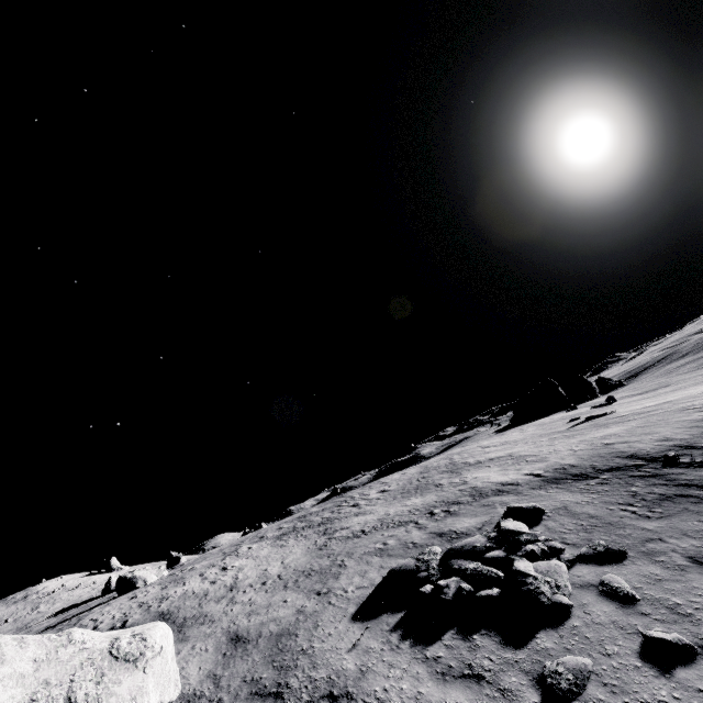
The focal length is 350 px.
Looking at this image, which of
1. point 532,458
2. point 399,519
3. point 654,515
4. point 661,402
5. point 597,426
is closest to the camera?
point 654,515

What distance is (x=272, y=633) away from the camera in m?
10.0

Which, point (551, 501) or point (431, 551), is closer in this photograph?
point (431, 551)

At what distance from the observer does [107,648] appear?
6.67 m

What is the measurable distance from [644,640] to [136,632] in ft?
33.3

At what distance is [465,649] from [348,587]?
4858 mm

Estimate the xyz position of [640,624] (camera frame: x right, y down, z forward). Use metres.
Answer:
(5.74, 5.42, 6.98)

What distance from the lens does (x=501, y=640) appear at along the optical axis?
7.48 meters

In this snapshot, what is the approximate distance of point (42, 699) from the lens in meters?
5.59

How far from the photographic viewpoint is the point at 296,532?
78.3 ft

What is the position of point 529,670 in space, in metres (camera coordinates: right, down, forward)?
(3.35, 5.99, 6.60)

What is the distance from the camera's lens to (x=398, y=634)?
8508 millimetres

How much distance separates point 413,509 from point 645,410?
21.1m

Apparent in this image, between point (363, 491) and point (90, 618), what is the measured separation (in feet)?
68.3

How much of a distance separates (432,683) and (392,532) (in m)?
9.36

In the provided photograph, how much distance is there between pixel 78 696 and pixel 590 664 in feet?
29.1

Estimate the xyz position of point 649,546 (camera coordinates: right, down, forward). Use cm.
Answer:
(796, 520, 938)

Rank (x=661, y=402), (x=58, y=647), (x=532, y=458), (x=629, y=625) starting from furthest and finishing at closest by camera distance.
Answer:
(x=661, y=402)
(x=532, y=458)
(x=629, y=625)
(x=58, y=647)

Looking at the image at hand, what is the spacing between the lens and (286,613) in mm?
10945

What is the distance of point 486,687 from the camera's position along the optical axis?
6.50 meters

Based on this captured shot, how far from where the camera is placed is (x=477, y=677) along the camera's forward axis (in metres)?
6.76

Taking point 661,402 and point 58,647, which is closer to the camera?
point 58,647

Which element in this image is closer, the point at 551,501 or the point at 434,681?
the point at 434,681
